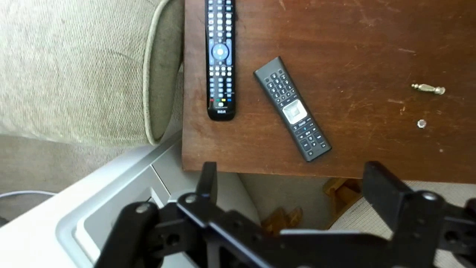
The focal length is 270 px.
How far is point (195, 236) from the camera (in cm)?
11.6
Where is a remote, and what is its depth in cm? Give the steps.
Location: (272, 75)
Edges: (266, 64), (318, 156)
Span in the image = √((318 - 266)² + (156 - 64)²) = 106 px
Actual span ≈ 18.1 cm
Depth = focal length × actual span / span in the image = 270 × 18.1 / 106 = 46.1 cm
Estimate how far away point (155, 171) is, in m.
0.440
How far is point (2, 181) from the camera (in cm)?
113.1
